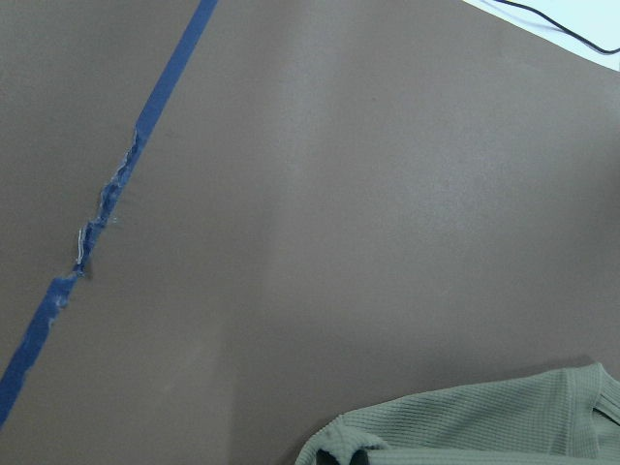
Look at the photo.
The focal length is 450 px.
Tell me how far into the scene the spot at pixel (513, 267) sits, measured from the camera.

28.6 cm

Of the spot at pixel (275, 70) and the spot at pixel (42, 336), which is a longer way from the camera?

the spot at pixel (275, 70)

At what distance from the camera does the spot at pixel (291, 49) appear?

29.3 cm

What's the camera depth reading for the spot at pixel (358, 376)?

24.3 cm

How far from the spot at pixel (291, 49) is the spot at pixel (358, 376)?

20.7 cm

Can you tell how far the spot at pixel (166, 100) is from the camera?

26.3 cm

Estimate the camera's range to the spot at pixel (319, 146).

27.8 cm

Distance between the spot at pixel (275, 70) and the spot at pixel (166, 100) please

7.1 cm

